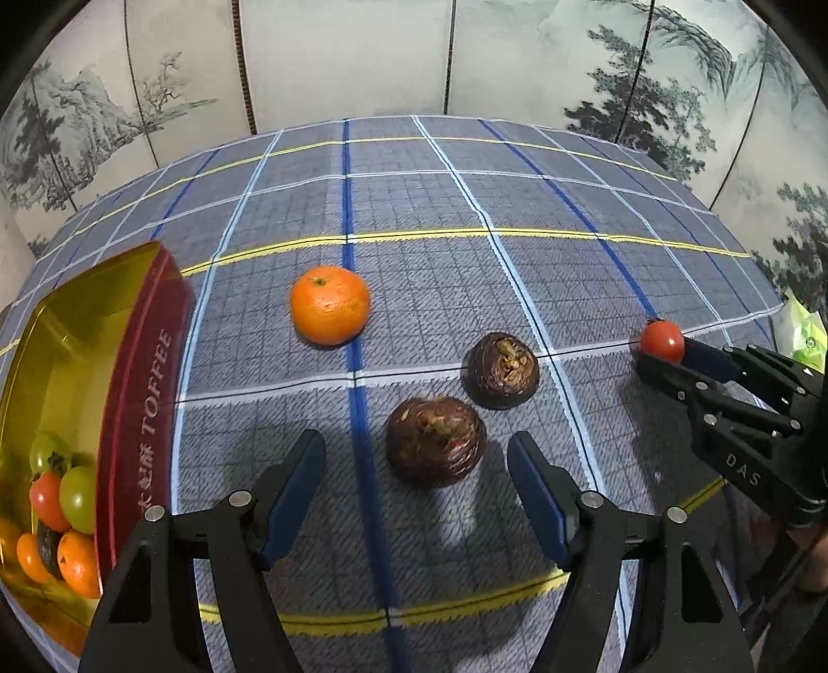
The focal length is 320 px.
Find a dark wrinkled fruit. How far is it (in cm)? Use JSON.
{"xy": [435, 440], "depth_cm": 11.4}
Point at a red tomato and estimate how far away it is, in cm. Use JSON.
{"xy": [662, 339], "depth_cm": 14.4}
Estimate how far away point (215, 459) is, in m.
0.124
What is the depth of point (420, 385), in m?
0.152
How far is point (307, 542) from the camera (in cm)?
10.8
